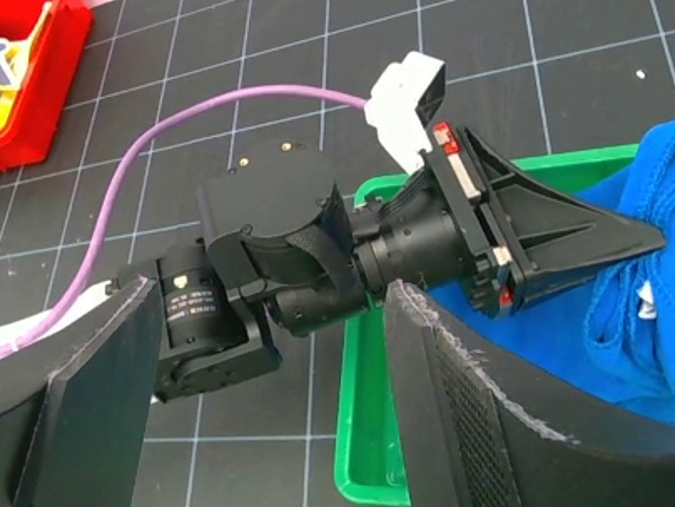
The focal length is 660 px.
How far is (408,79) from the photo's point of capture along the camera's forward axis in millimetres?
392

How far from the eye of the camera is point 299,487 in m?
0.513

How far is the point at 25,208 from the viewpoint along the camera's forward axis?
776mm

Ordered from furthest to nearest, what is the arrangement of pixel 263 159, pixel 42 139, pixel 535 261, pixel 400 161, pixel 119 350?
pixel 42 139 → pixel 400 161 → pixel 535 261 → pixel 263 159 → pixel 119 350

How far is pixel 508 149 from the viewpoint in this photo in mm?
576

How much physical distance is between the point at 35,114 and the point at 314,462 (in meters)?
0.555

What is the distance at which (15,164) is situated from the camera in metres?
0.806

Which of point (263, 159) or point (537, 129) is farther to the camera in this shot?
point (537, 129)

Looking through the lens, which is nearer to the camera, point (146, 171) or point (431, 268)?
point (431, 268)

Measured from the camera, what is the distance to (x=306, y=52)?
718mm

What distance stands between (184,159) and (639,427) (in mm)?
682

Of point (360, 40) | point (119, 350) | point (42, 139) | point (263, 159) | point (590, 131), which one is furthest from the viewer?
point (42, 139)

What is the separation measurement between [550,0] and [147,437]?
1.816 feet

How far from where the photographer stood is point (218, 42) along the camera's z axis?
2.559ft

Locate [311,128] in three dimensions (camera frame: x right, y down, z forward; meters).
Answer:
(-0.027, -0.129, 0.667)

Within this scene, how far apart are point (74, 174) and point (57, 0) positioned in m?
0.242

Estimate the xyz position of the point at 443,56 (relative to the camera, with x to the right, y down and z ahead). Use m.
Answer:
(0.104, -0.196, 0.648)

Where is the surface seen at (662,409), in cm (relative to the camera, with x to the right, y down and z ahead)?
(18.5, 8.8, 39.4)

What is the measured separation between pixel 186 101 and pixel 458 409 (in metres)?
0.719

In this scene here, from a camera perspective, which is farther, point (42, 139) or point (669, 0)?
point (42, 139)

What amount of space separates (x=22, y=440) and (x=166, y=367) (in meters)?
0.291

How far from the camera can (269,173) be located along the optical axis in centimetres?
31.5

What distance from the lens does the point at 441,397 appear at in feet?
0.338
